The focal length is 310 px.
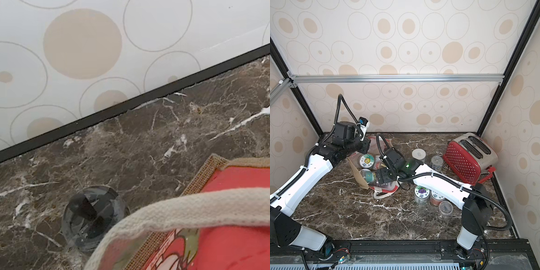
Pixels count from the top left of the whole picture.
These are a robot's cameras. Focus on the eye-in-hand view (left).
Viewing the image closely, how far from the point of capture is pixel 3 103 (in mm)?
503

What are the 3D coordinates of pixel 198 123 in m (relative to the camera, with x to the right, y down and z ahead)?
(0.098, -0.015, 0.466)

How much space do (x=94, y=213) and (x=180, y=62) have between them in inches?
12.13

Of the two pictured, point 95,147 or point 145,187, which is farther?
point 95,147

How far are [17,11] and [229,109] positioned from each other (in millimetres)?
300

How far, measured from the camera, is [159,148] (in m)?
0.462

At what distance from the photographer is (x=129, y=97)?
550 mm

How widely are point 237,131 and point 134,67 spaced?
189 millimetres

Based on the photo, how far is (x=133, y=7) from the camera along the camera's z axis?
442mm

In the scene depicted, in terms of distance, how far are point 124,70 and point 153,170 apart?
0.162m

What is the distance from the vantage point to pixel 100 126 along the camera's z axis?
51.0 cm

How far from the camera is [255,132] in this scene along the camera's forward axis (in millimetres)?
434

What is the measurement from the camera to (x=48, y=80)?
19.42 inches

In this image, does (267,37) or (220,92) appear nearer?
(220,92)

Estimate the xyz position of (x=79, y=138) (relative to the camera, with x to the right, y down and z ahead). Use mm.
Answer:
(-77, 6, 508)

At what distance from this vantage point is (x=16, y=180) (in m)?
0.497

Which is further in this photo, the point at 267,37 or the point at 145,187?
the point at 267,37
